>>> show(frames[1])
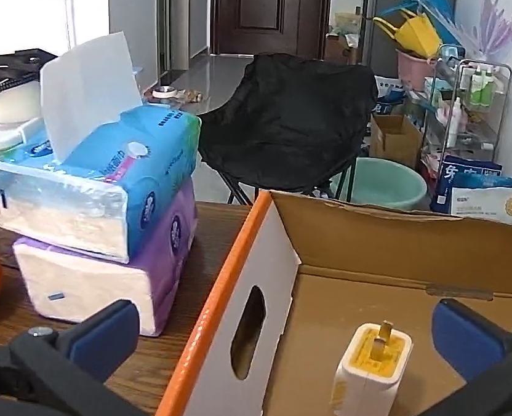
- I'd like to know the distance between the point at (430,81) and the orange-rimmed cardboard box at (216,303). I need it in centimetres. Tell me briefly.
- About 219.1 centimeters apart.
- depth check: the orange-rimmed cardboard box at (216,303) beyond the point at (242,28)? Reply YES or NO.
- NO
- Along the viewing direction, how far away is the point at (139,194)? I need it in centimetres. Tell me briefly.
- 25.8 centimeters, roughly.
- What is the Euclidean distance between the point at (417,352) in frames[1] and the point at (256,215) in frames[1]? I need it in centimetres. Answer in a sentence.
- I get 14.2 centimeters.
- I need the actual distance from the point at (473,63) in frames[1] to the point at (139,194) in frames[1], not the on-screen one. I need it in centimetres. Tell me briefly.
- Best guess: 176.1 centimeters.
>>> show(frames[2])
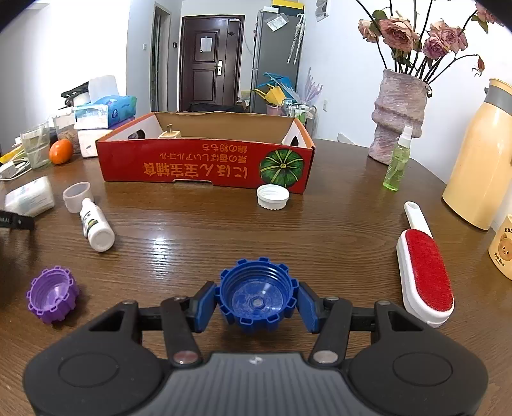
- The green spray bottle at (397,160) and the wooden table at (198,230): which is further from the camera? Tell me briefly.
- The green spray bottle.
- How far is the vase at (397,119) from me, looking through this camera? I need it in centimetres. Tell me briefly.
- Somewhere near 42.9 centimeters.
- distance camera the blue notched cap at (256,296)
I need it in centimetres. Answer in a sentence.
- I'd estimate 13.9 centimeters.
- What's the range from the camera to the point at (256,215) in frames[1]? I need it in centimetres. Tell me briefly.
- Approximately 29.9 centimeters.
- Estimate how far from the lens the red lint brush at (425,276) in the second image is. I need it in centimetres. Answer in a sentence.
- It's about 18.0 centimeters away.
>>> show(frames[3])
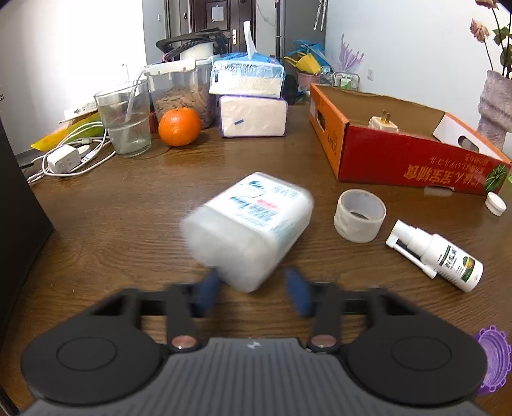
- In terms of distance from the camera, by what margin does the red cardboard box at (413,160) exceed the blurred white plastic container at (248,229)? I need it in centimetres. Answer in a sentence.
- The red cardboard box at (413,160) is 9.3 centimeters farther back.
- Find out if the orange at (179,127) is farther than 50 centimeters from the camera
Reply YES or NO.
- NO
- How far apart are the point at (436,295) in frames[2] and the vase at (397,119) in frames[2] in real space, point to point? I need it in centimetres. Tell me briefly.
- Roughly 44.1 centimeters.
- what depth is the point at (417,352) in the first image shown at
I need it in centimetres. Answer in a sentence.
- Its depth is about 28.6 centimeters.
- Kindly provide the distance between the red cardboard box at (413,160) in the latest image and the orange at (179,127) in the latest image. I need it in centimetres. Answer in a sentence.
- That's roughly 30.1 centimeters.
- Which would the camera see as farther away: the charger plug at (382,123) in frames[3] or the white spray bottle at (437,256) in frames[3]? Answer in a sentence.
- It would be the charger plug.
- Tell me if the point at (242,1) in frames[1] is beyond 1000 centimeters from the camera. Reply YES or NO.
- NO
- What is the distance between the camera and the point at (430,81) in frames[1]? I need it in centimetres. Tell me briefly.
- 211.5 centimeters.
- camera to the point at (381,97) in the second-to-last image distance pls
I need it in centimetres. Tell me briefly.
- Depth: 44.3 centimeters.
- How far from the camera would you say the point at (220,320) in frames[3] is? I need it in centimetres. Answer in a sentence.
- It's 14.2 centimeters away.
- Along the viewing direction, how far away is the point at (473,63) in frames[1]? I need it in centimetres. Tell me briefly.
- 163.7 centimeters, roughly.
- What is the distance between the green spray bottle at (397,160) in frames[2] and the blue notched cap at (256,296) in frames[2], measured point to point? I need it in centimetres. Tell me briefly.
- 36.8 centimeters or so.
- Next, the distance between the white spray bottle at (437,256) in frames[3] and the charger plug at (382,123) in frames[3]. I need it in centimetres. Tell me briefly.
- Just about 21.2 centimeters.
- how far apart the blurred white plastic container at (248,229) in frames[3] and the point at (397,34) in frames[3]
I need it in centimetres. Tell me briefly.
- Approximately 170.5 centimeters.
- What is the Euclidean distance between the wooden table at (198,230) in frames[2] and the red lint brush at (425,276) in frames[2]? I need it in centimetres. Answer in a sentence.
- I'd say 23.5 centimeters.
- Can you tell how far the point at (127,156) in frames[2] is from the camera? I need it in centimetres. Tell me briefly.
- Close to 29.7 centimeters.
